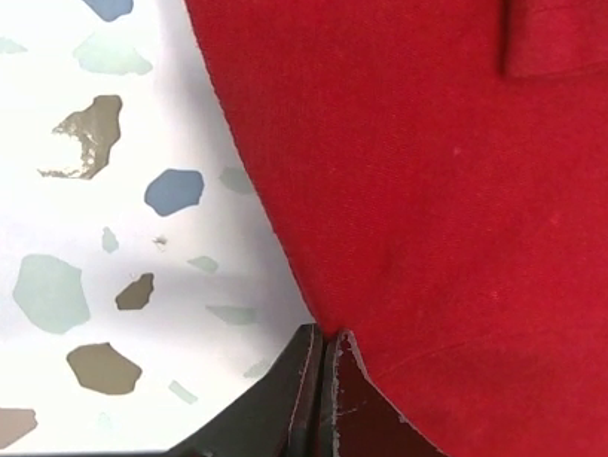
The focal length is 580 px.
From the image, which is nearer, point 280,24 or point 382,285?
point 280,24

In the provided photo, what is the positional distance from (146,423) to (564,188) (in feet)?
0.49

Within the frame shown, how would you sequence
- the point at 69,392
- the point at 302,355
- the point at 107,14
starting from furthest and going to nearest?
the point at 69,392 → the point at 107,14 → the point at 302,355

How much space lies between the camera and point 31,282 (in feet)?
0.52

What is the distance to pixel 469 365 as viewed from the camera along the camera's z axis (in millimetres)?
192

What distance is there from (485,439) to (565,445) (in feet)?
0.12

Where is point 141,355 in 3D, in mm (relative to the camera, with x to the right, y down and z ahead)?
(-47, 37, 173)

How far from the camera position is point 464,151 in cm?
16.4

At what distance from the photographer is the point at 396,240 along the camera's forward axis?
17.0cm

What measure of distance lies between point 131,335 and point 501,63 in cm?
13.0

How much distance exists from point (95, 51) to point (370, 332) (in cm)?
10.8

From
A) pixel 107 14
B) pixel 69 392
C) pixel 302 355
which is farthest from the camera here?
pixel 69 392

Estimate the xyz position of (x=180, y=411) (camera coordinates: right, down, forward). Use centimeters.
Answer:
(-3.8, 5.7, 18.2)

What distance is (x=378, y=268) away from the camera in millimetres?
172

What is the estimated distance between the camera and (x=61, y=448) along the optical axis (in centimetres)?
17.8

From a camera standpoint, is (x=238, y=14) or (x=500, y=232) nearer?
(x=238, y=14)

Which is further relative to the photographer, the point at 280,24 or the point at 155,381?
the point at 155,381

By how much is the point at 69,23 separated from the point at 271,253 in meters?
0.08

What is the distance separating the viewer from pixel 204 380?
0.18m

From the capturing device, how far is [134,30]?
0.14 metres

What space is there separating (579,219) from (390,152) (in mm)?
70

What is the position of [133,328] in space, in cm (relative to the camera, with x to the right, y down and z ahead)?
(-4.8, 2.8, 16.9)

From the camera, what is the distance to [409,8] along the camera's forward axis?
5.81 inches
